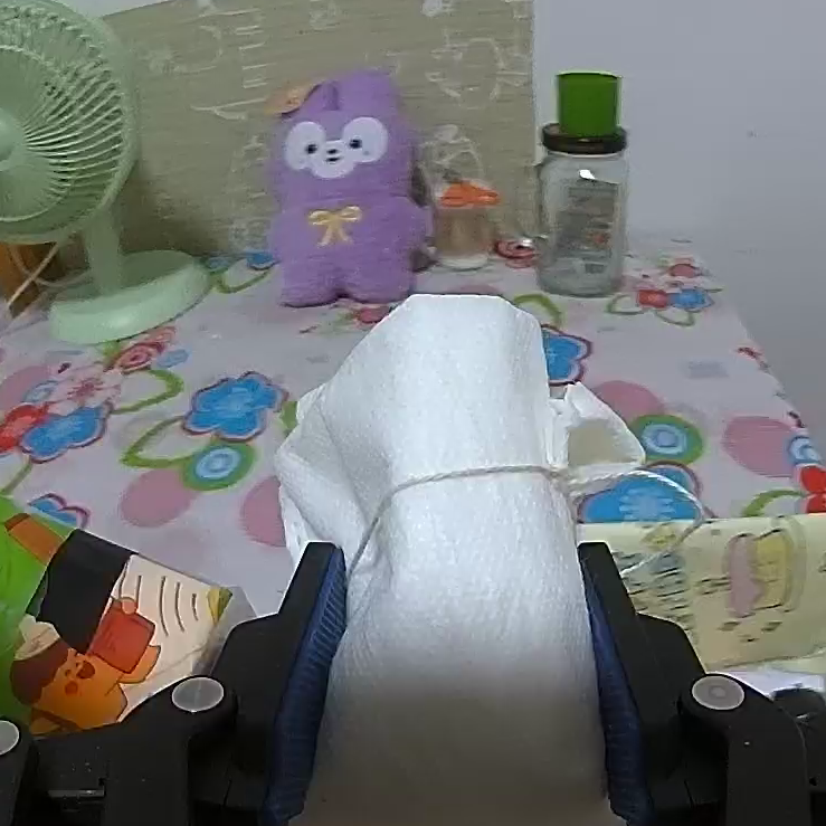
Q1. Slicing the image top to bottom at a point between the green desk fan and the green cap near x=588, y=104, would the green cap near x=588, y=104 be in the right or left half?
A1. right

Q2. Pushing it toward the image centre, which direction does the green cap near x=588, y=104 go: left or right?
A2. left

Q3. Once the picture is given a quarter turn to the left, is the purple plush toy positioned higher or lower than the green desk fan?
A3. higher

